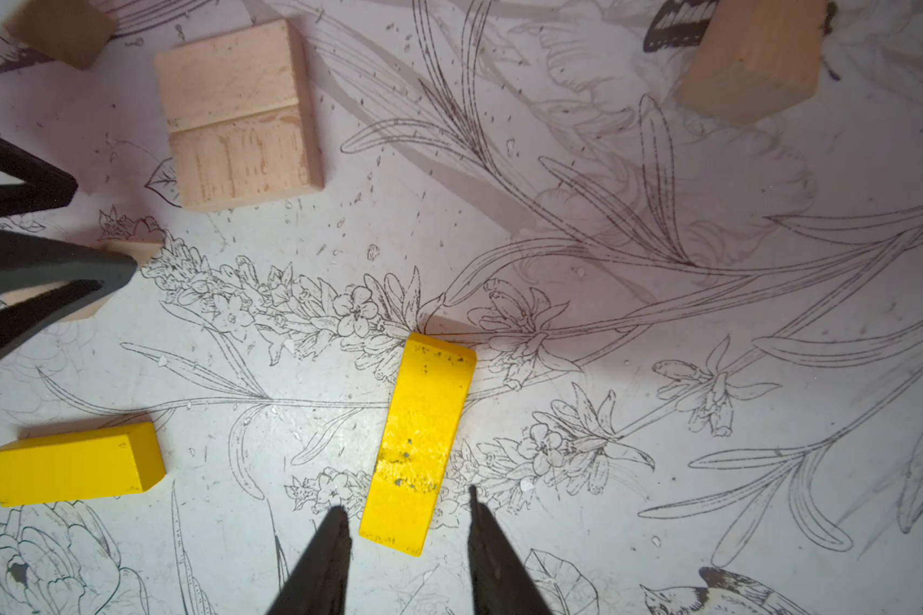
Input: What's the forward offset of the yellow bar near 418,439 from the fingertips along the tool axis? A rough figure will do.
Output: 2 inches more.
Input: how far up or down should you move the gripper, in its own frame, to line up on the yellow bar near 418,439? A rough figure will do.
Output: Move the gripper 1 inch down.
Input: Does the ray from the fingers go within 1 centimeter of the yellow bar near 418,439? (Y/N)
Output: N.
